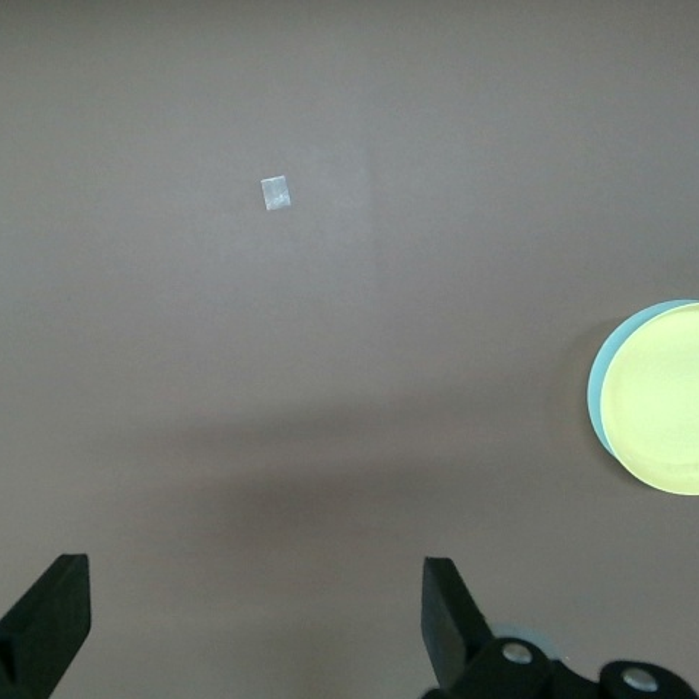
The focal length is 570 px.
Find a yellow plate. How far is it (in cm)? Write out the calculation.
Pixel: (677, 386)
Edges: (677, 307), (677, 492)
Size in pixels = 492 - 307 = 185 px
Real size ≈ 18.5 cm
Depth = focal length × real size / size in pixels = 570 × 18.5 / 185 = 57.0 cm
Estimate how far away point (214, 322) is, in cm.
56.6
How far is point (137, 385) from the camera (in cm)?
57.7
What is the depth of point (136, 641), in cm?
61.7
